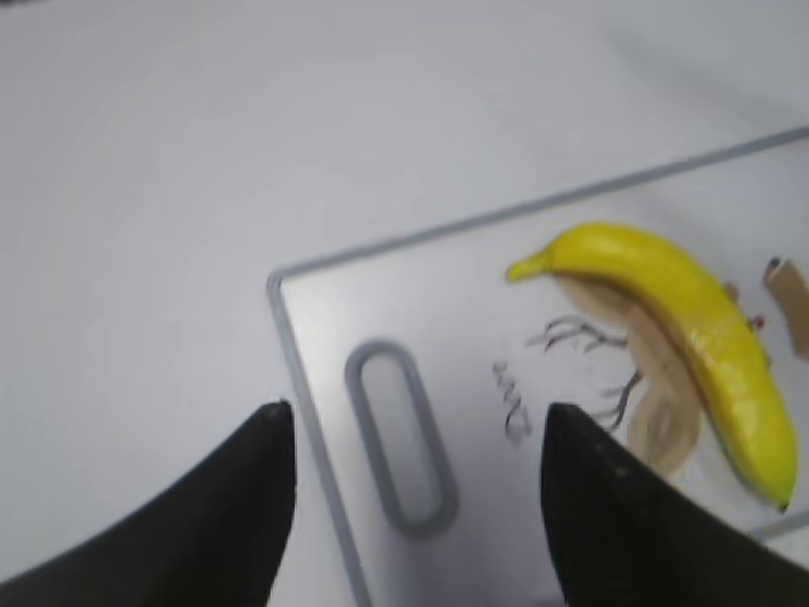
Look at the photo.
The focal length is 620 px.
From the lens, the banana at (630, 258) is about 0.330 meters away.
The left/right displacement of the banana at (630, 258) relative to the tool tip is 0.114 meters right.
